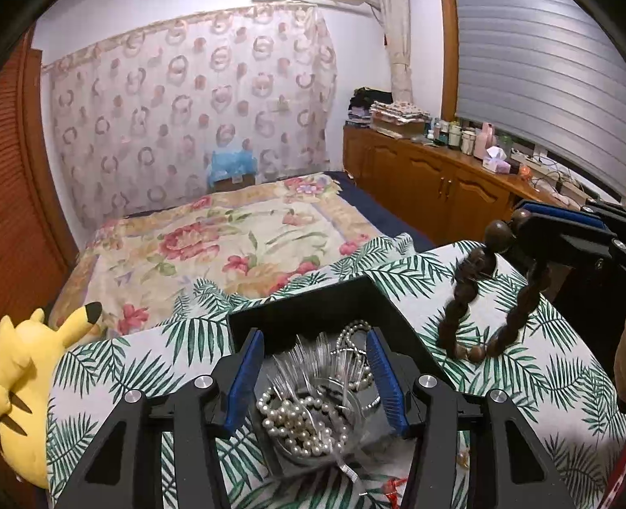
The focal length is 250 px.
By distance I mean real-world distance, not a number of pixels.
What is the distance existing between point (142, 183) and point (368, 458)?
2078 mm

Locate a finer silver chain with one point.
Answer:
(348,342)

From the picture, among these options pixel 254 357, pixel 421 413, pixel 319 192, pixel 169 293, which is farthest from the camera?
pixel 319 192

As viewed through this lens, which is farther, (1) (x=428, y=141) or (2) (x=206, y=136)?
(2) (x=206, y=136)

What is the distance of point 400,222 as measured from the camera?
102.3 centimetres

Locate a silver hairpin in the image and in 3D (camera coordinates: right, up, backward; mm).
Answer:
(311,360), at (-1, -90, -199)

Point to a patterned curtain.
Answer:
(185,96)

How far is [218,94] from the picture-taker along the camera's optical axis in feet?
4.851

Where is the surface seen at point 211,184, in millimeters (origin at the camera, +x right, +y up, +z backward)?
(-746, 526, -1701)

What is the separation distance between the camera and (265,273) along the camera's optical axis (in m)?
0.741

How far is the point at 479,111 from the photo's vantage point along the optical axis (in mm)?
1232

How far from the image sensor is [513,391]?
0.162m

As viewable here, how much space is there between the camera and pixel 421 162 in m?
1.361

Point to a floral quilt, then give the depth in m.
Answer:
(234, 238), 0.925 m

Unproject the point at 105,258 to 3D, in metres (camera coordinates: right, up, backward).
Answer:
(-0.876, 0.002, -0.790)

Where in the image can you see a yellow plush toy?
(23, 376)

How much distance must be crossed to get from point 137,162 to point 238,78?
3.196ft

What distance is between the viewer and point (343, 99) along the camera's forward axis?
1.867 metres

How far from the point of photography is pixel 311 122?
1.845 meters

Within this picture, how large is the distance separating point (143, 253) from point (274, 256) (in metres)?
0.577

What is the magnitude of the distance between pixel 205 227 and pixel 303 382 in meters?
0.967

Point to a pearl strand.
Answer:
(303, 421)

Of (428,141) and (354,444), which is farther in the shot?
(428,141)
